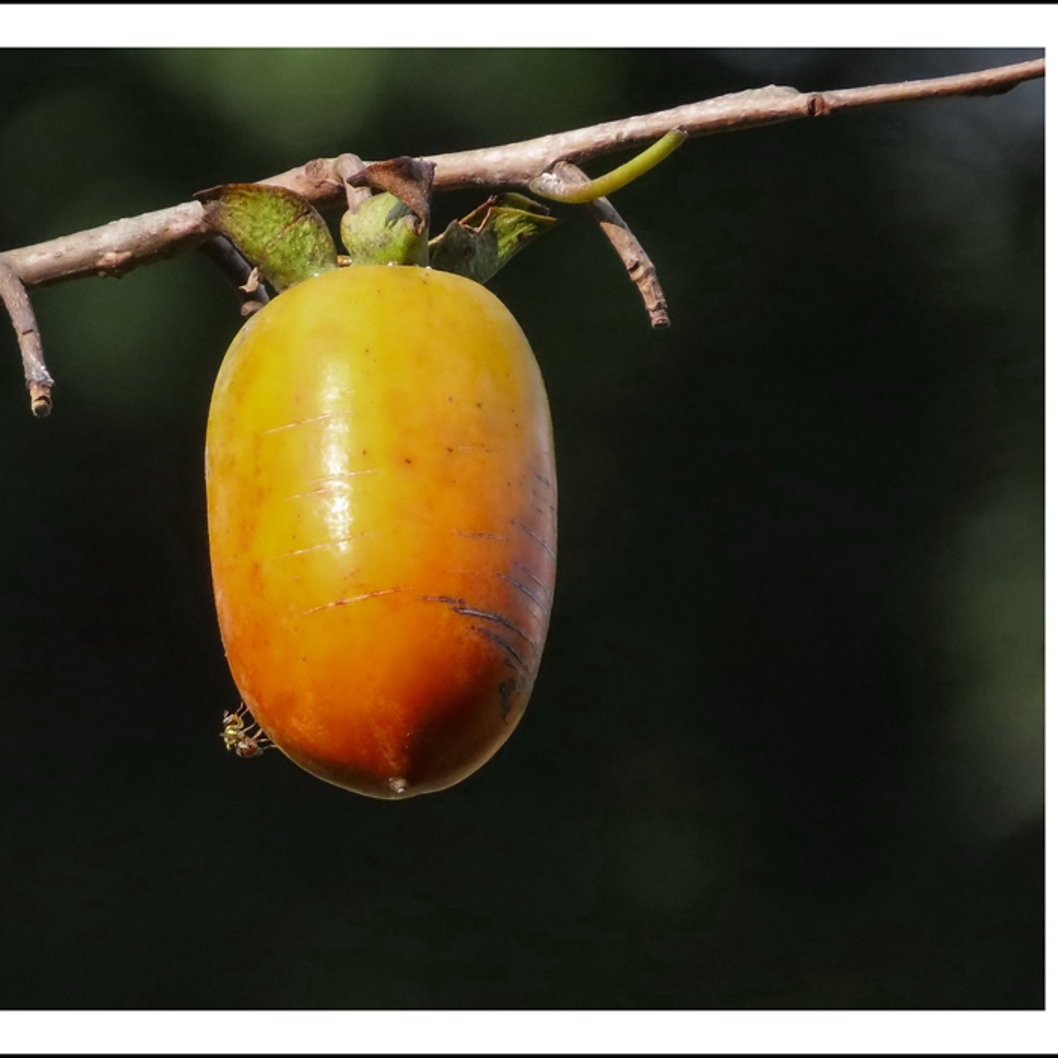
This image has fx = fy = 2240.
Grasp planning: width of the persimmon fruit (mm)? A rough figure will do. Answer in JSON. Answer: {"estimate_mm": 44}
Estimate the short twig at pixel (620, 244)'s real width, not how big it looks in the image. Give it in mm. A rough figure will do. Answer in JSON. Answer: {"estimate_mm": 3}
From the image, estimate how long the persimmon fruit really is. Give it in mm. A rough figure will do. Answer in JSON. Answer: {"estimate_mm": 67}
